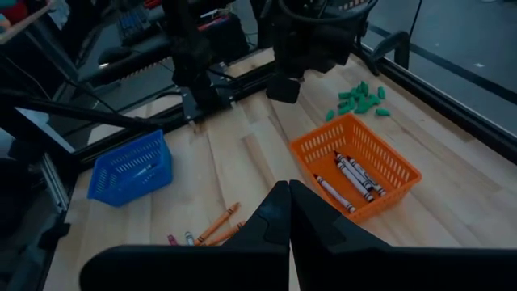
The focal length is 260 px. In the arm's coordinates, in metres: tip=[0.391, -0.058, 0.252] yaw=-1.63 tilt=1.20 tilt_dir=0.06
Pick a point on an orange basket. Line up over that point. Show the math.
Orange basket: pixel (345, 137)
Where the gripper would land: below the picture
Offset right in the picture ≈ 0.066 m
Offset up in the picture ≈ 0.261 m
Picture right, in the arm's axes = (cos(yaw), sin(yaw)) = (cos(-1.63), sin(-1.63)) = (-0.059, -0.998)
Picture up, in the arm's axes = (-sin(yaw), cos(yaw)) = (0.998, -0.059)
Move = offset right * picture right + offset up * picture up = 0.066 * (-0.059, -0.998) + 0.261 * (0.998, -0.059) = (0.257, -0.081) m
New position = tip + move = (0.391, -0.058) + (0.257, -0.081) = (0.648, -0.139) m
Distance to move = sqrt(0.257^2 + (-0.081)^2) = 0.269 m
Already lined up (within 0.02 m)? 0.269 >= 0.02, so no
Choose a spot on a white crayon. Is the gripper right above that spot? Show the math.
White crayon: pixel (345, 170)
Where the gripper would land: below the picture
Offset right in the picture ≈ 0.051 m
Offset up in the picture ≈ 0.202 m
Picture right, in the arm's axes = (cos(yaw), sin(yaw)) = (cos(-1.63), sin(-1.63)) = (-0.059, -0.998)
Picture up, in the arm's axes = (-sin(yaw), cos(yaw)) = (0.998, -0.059)
Move = offset right * picture right + offset up * picture up = 0.051 * (-0.059, -0.998) + 0.202 * (0.998, -0.059) = (0.199, -0.063) m
New position = tip + move = (0.391, -0.058) + (0.199, -0.063) = (0.590, -0.121) m
Distance to move = sqrt(0.199^2 + (-0.063)^2) = 0.209 m
Lined up (within 0.02 m)? 0.209 >= 0.02, so no
